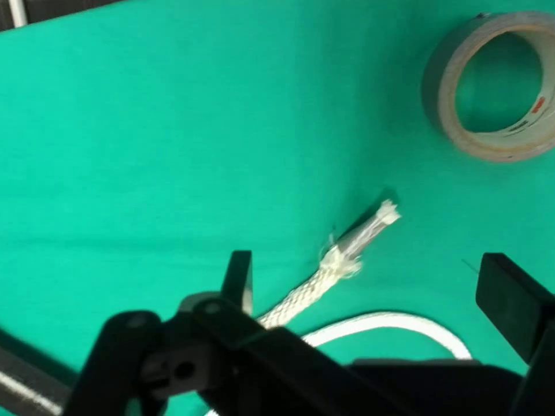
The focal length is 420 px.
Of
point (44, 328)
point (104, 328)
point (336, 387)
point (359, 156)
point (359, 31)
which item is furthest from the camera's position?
point (44, 328)

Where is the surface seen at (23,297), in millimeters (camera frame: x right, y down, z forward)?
(-247, 87, 420)

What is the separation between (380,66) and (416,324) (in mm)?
234

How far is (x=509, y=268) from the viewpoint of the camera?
13.9 cm

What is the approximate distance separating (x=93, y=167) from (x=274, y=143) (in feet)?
0.521

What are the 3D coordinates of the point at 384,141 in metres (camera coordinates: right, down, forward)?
(0.087, -0.054, 0.343)

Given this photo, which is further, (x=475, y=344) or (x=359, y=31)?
(x=475, y=344)

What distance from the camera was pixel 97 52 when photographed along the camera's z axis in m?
0.339

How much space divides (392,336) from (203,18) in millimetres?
329

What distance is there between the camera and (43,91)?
13.87 inches

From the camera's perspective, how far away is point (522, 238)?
363mm

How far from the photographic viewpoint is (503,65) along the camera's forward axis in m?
0.314

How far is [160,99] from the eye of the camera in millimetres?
348

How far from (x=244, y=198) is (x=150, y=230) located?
93mm

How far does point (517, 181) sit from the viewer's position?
346 millimetres

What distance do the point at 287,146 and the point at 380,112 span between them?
7.9cm

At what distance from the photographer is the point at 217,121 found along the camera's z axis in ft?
1.149

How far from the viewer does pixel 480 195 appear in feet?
1.156

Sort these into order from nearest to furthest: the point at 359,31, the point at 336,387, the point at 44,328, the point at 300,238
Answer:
the point at 336,387
the point at 359,31
the point at 300,238
the point at 44,328

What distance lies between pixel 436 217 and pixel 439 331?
11.4cm

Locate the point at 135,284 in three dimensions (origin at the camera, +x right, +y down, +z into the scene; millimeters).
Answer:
(-135, 73, 407)

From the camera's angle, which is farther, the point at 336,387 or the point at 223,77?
the point at 223,77

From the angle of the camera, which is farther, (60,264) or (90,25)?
(60,264)
